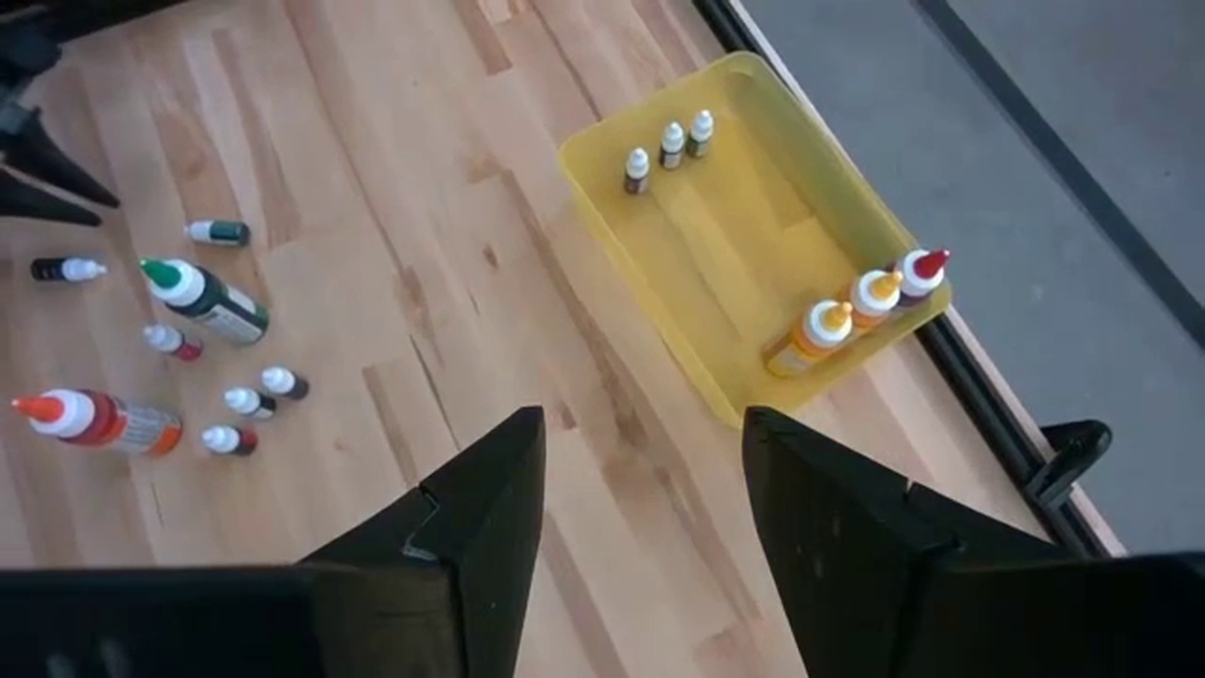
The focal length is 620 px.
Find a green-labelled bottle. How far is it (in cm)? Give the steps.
Location: (185, 285)
Opposite edges: (191, 318), (214, 275)
Apparent span = √((214 - 191)² + (318 - 275)²) = 49 px
True span ≈ 3.3 cm
Distance from the camera = focal length × true span / apparent span = 620 × 3.3 / 49 = 41.8 cm
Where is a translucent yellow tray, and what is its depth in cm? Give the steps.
Location: (755, 228)
Opposite edges: (660, 92), (846, 373)
Apparent span = √((846 - 660)² + (373 - 92)²) = 337 px
True span ≈ 25.4 cm
Distance from the camera = focal length × true span / apparent span = 620 × 25.4 / 337 = 46.7 cm
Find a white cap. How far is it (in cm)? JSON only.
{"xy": [637, 161], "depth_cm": 48.3}
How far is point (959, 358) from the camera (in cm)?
47.2
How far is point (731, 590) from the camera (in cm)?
42.9
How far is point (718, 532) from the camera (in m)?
0.441
